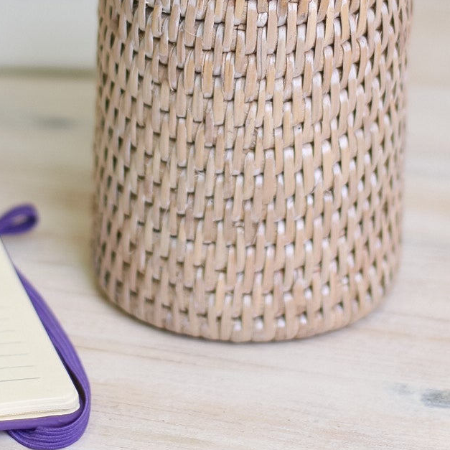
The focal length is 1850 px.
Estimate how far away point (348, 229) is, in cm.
49.9
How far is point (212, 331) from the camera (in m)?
0.502
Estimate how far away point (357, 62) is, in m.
0.488
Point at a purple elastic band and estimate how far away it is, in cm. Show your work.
Location: (63, 347)
Edge pixels: (19, 204), (66, 446)
Apparent size = √((66 - 19)² + (446 - 204)²) = 247 px
Actual size ≈ 6.5 cm
Distance from the camera = focal length × actual size / apparent size = 1850 × 6.5 / 247 = 48.7 cm
